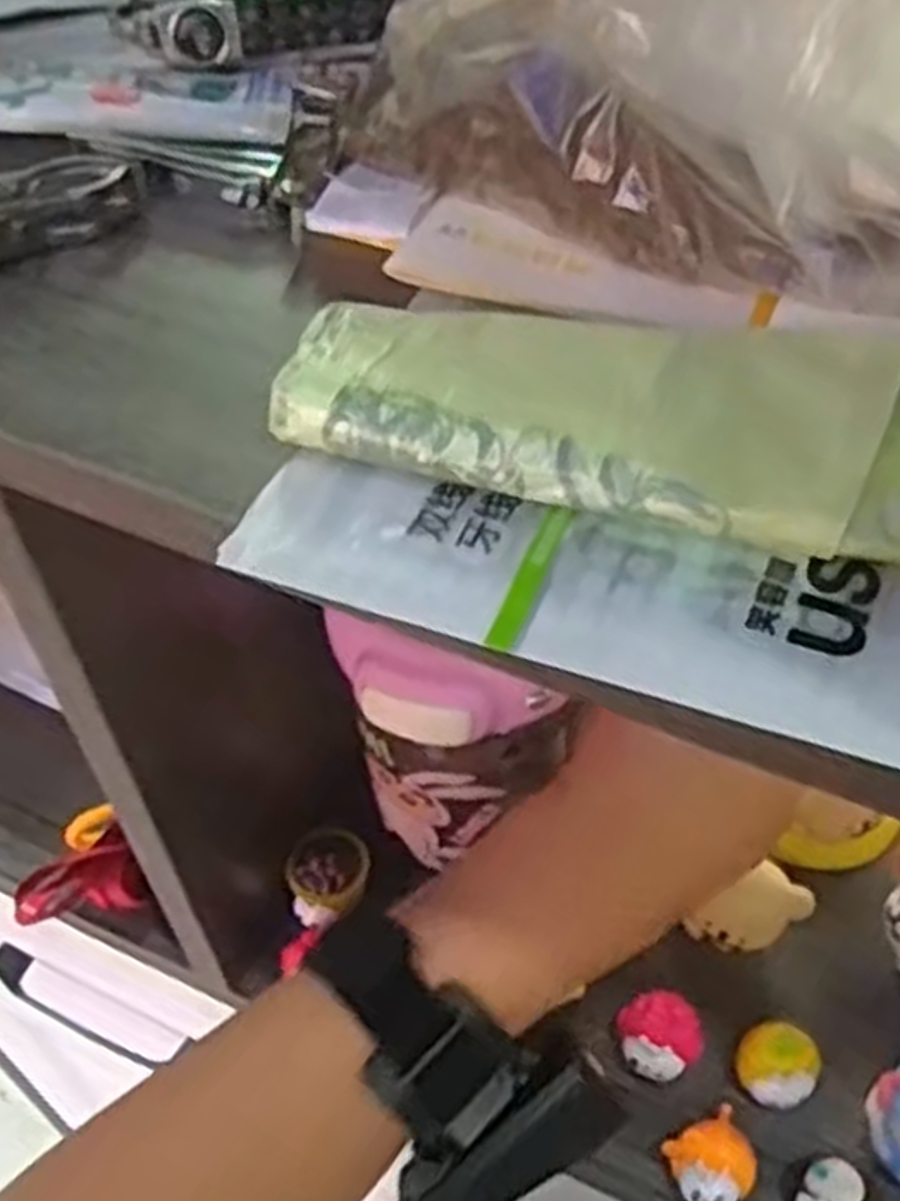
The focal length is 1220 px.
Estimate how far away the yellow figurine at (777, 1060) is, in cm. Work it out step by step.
Endpoints: (777, 1019), (777, 1111)
Physical span ≈ 3.2 cm
Apparent span = 1111 - 1019 = 92 px
Distance from the camera = focal length × physical span / apparent span = 1220 × 3.2 / 92 = 42.4 cm
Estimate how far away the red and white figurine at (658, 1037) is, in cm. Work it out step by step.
Endpoints: (658, 989), (658, 1085)
Physical span ≈ 3.4 cm
Apparent span = 1085 - 989 = 96 px
Distance from the camera = focal length × physical span / apparent span = 1220 × 3.4 / 96 = 43.2 cm
